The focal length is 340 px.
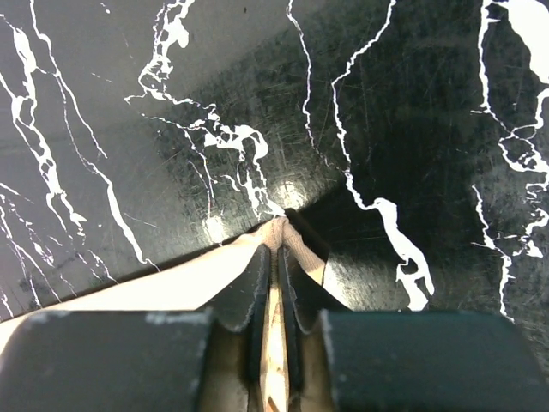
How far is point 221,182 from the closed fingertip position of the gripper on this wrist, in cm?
4.1

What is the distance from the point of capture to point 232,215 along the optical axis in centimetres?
16.1

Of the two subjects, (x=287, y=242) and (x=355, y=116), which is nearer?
(x=355, y=116)

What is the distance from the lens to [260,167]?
14.7 centimetres

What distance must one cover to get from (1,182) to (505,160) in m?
0.29

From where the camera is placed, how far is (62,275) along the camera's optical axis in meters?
0.23

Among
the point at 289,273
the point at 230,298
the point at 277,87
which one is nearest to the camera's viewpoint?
the point at 230,298

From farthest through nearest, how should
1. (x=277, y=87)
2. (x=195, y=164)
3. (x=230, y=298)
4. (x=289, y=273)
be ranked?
(x=195, y=164) > (x=277, y=87) > (x=289, y=273) > (x=230, y=298)

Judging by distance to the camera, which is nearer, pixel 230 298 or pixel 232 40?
pixel 230 298

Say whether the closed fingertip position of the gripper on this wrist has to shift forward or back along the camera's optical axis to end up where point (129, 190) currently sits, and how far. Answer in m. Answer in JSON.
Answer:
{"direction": "forward", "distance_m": 0.033}

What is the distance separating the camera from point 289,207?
148mm

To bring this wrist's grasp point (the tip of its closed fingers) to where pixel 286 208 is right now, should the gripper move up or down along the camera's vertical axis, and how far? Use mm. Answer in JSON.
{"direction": "up", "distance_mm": 20}

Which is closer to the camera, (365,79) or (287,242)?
(365,79)

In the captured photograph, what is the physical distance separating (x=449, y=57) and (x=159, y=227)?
15.4 centimetres

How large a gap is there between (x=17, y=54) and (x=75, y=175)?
69 mm

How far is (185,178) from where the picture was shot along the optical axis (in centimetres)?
16.4

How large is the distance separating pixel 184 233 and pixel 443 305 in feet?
0.42

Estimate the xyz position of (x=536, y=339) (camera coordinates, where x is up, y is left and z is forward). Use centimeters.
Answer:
(-5.0, -9.9, 12.7)

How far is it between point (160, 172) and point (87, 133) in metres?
0.05

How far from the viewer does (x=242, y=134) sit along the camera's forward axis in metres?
0.14

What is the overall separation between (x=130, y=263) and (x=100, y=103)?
3.63 inches

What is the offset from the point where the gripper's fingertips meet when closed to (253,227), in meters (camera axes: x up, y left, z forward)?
(0.011, 0.010, 0.010)

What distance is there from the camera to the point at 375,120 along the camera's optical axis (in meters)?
0.12

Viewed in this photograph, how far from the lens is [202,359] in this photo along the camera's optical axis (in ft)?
0.11

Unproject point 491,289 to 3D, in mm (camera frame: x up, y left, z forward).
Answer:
(-31, -81, 127)

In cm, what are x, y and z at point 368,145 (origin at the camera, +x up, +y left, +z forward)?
(2.4, -3.4, 12.6)

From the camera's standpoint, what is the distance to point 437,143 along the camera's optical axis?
0.12 m
